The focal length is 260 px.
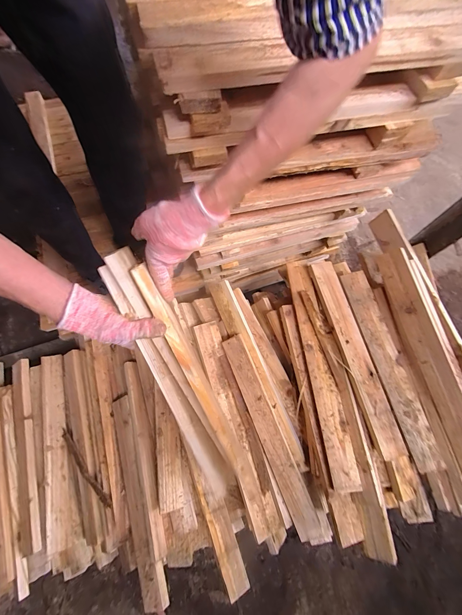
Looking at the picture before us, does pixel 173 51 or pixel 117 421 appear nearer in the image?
pixel 173 51

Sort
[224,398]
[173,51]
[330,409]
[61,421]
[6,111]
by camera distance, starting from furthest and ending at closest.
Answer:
[61,421]
[224,398]
[330,409]
[6,111]
[173,51]

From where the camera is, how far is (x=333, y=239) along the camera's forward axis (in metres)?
0.83

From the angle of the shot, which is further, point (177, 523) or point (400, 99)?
point (177, 523)

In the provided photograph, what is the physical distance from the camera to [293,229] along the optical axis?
0.72 meters

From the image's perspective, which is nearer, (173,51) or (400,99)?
(173,51)

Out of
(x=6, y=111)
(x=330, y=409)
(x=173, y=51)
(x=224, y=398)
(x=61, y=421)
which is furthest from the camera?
(x=61, y=421)

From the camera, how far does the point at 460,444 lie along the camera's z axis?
1.729 feet

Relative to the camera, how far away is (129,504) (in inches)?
24.59

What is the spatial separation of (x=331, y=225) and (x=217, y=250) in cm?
34.2

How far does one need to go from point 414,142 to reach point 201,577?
139.0cm

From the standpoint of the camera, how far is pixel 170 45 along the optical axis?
0.32m

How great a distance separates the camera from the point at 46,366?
2.564 ft

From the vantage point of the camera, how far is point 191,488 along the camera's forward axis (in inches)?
25.09

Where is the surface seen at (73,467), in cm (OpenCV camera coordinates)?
(-44.2, 44.9, 74.0)

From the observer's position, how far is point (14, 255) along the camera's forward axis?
1.049 feet

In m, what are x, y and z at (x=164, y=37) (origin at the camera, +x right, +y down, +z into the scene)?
(-0.080, -0.324, 0.317)

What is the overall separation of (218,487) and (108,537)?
1.131ft

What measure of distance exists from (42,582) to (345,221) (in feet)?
5.04

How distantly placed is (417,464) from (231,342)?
465 mm

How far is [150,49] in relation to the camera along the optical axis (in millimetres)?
322

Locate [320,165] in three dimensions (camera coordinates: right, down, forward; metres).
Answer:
(0.167, -0.264, 0.493)

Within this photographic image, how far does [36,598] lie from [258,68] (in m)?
1.56
